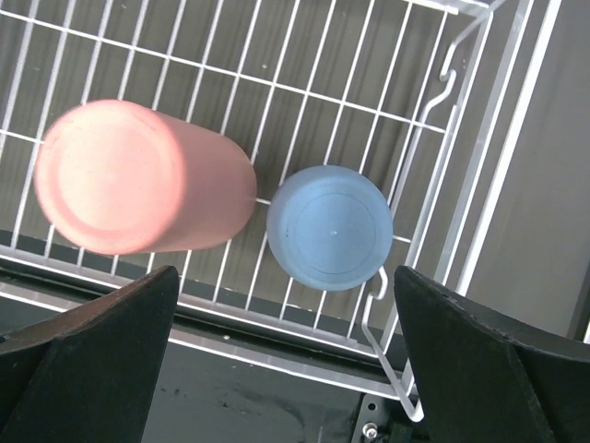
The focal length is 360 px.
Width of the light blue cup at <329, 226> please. 5.8 centimeters.
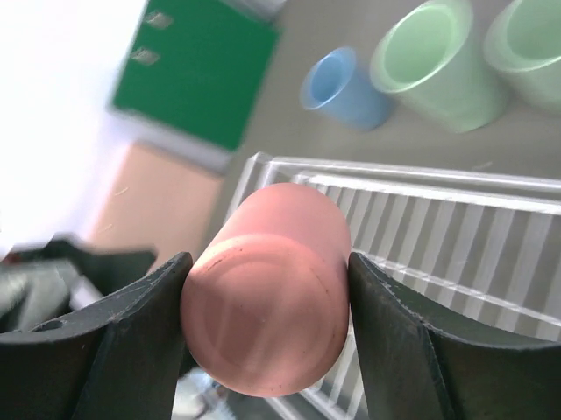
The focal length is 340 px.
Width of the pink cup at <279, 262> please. 5.7 centimeters.
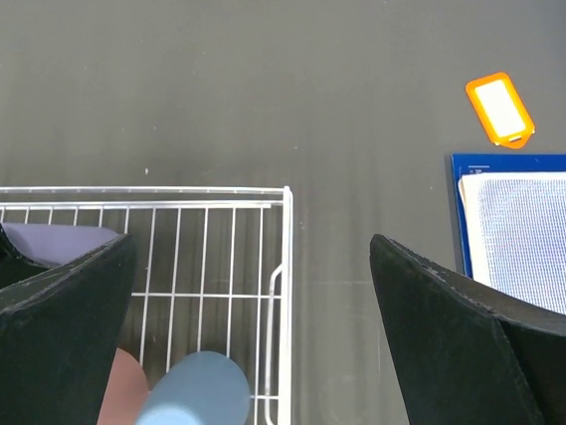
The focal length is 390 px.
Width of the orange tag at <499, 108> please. 5.1 centimeters.
